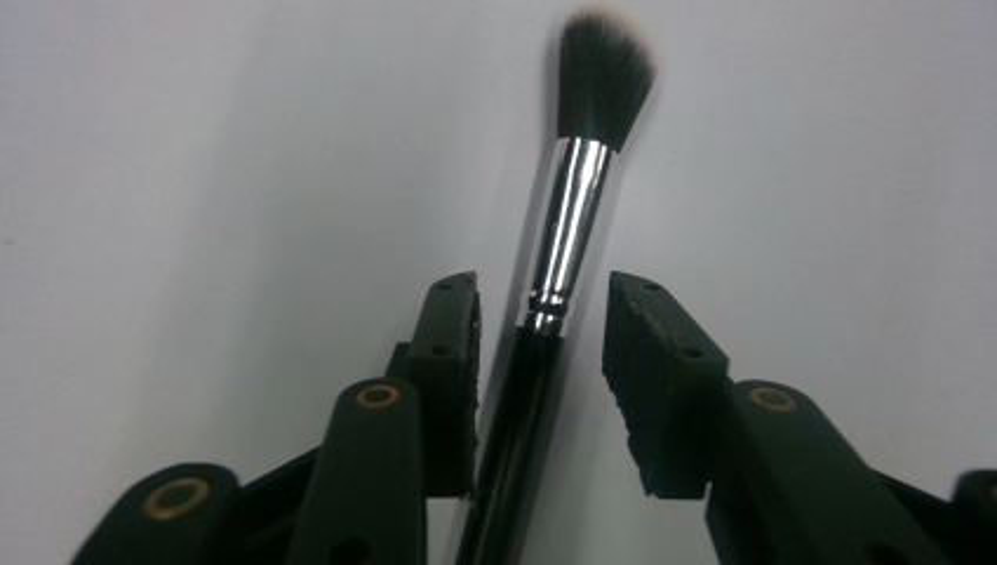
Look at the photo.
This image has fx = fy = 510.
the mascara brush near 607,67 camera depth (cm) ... 13
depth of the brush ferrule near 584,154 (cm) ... 13
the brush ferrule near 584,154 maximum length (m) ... 0.05
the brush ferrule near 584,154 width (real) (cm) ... 1
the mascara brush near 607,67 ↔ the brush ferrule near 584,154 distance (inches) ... 1
